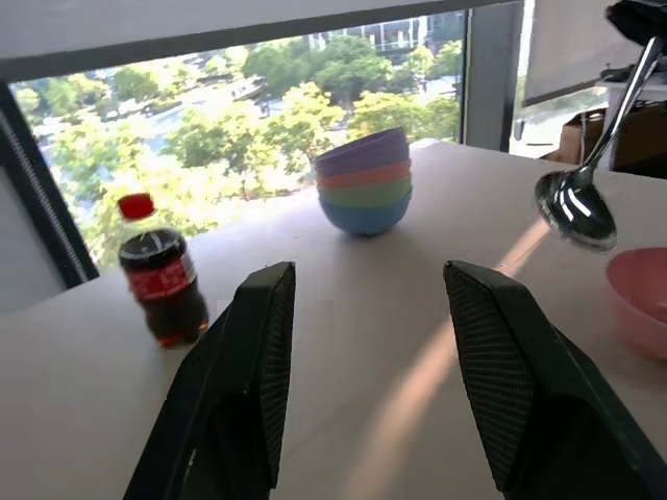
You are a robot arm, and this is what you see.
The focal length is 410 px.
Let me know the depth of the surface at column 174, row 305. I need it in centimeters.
Its depth is about 33.0 cm.
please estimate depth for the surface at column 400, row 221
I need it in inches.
It's roughly 19.0 in from the lens.
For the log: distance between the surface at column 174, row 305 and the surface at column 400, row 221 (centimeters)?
I'd say 26.9 cm.
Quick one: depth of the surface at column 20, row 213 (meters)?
I'd say 0.577 m.
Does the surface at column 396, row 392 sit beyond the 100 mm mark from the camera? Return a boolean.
true
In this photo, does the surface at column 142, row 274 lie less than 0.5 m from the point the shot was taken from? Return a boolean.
true
